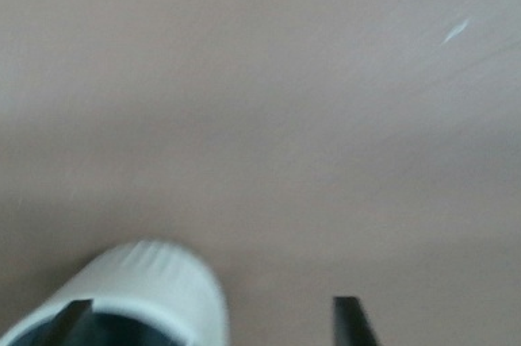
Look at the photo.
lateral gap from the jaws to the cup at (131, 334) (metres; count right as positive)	-0.042
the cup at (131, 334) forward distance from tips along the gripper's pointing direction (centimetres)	6.8
